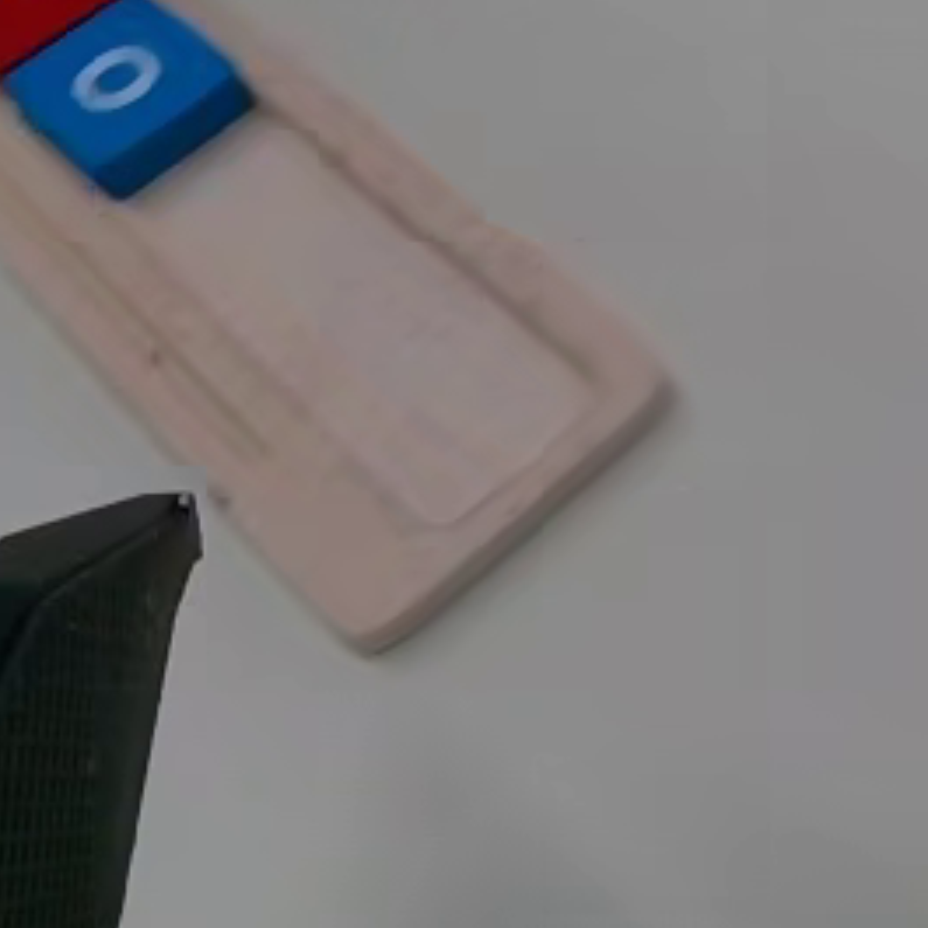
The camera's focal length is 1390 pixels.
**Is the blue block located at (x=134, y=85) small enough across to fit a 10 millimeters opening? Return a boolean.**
false

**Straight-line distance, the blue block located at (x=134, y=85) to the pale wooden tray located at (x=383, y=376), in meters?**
~0.076 meters

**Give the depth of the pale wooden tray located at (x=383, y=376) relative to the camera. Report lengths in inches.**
~8.2 inches

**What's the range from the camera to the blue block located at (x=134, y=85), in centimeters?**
~23.9 centimeters

